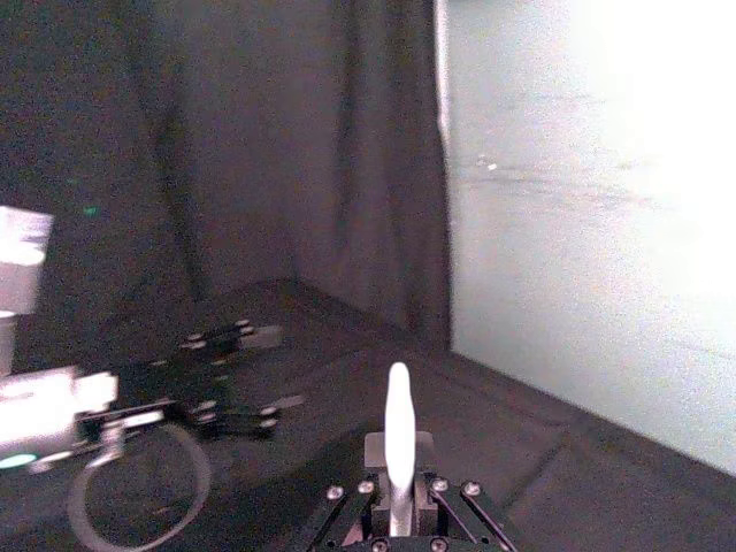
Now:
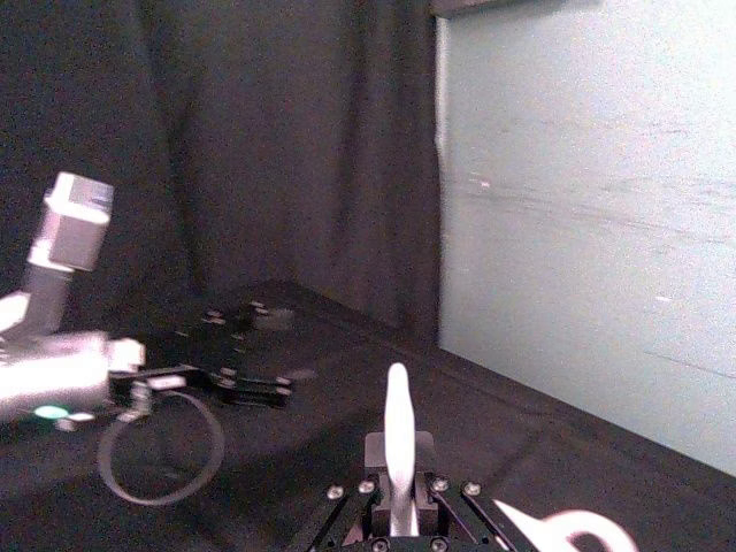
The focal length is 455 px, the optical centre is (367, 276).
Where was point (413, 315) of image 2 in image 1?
[421, 308]
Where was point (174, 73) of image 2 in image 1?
[153, 67]
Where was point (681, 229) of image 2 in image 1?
[707, 208]
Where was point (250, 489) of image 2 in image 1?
[241, 520]
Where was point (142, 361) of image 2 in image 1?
[114, 397]
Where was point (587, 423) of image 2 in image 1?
[608, 433]
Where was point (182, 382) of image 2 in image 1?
[159, 417]
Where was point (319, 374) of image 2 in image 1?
[317, 384]
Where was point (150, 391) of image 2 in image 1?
[122, 430]
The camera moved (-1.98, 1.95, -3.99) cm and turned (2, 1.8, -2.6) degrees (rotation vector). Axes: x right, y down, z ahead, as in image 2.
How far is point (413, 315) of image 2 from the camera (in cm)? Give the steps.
In image 1: (421, 308)
Lens distortion: small
With the camera's turn undone = (421, 308) rotated by (-2, -1.8, 2.6) degrees = (405, 326)
Shift in y = 326 - 315 = 11 px
Pixels from centre = 326 - 276 = 50 px
Depth = (focal length * move down - pixels from centre * move ahead) / shift = (455 * 1.95 - 50 * (-3.99)) / 11 = (887.25 - (-199.5)) / 11 = 1086.75 / 11 = 98.8 cm
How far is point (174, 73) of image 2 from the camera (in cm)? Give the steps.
In image 1: (153, 67)
Lens distortion: small
With the camera's turn undone = (153, 67) rotated by (-2, -1.8, 2.6) degrees = (148, 73)
Shift in x = 148 - 174 = -26 px
Pixels from centre = 148 - 367 = -219 px
Depth = (focal length * move right - pixels from centre * move ahead) / shift = (455 * (-1.98) - (-219) * (-3.99)) / (-26) = (-900.9 - 873.81) / (-26) = -1774.71 / (-26) = 68.3 cm
